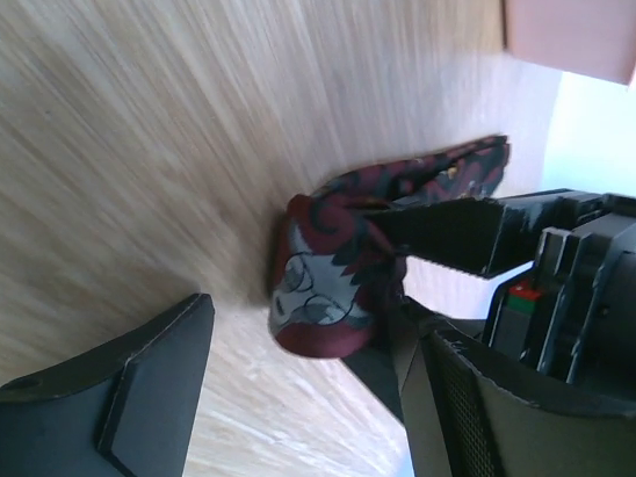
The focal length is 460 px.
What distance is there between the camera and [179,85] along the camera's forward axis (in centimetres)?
11.4

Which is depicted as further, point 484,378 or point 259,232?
point 259,232

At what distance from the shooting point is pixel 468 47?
0.885ft

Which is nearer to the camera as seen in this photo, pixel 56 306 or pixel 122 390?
pixel 122 390

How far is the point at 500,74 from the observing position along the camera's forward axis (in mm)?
345

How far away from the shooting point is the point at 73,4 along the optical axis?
0.285 feet

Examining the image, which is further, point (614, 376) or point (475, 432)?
point (614, 376)

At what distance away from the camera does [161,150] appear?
116 mm

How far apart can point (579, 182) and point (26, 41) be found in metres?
0.823

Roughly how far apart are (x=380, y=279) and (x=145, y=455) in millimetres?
87

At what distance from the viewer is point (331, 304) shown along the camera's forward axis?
5.73 inches

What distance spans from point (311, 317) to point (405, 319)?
3.2cm

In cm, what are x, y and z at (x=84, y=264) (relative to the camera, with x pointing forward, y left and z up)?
(10.9, 5.7, -0.6)

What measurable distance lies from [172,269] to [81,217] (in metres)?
0.035

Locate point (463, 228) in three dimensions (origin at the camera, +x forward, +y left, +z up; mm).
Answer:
(133, -42, 3)

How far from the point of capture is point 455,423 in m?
0.087

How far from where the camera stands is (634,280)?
0.130 metres

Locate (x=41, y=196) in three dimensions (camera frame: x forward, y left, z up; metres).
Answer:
(0.094, 0.059, 0.009)

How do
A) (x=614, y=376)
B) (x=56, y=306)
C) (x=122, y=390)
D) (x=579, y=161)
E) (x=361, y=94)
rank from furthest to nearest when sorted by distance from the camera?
(x=579, y=161), (x=361, y=94), (x=614, y=376), (x=56, y=306), (x=122, y=390)

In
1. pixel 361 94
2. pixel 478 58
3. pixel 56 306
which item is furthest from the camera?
pixel 478 58

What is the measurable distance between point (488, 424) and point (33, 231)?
97 millimetres

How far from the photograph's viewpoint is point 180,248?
0.439 feet
